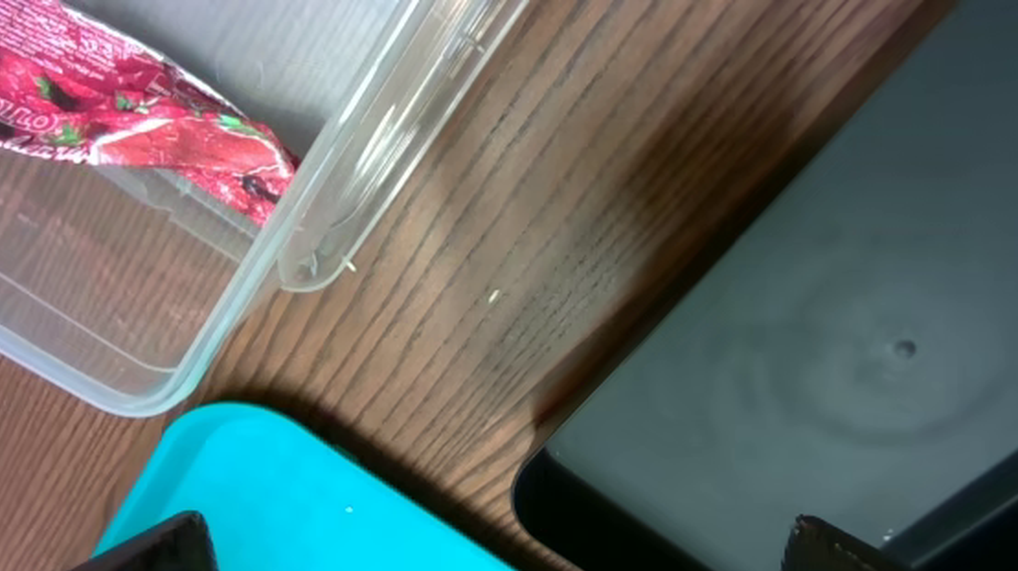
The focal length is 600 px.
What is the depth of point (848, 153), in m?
0.198
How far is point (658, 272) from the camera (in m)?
0.225
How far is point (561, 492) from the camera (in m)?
0.258
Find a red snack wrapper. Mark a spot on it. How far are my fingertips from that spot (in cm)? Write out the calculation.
Where the fingertips would meet: pixel (493, 547), depth ~ 9.5 cm
Red snack wrapper: pixel (35, 81), depth ~ 19.0 cm
Ahead = object depth - fingertip depth = 19.0 - 9.5 = 9.5 cm
Right of the fingertips ~ -14.7 cm
Down from the fingertips ~ -11.4 cm
Distance = sqrt(ahead**2 + right**2 + down**2) = sqrt(9.5**2 + (-14.7)**2 + (-11.4)**2) = 20.9 cm
